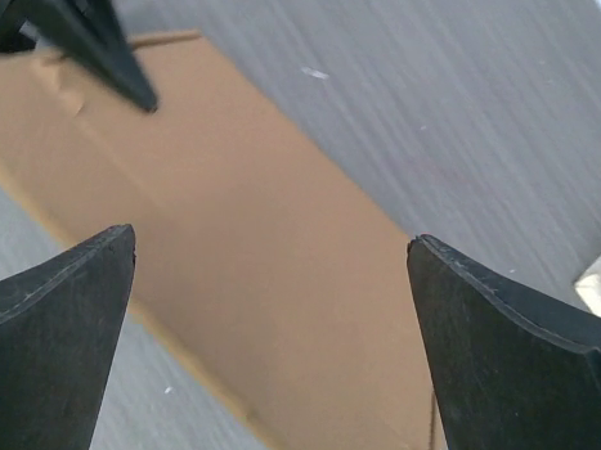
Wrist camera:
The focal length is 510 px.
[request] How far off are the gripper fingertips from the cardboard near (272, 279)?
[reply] 4in
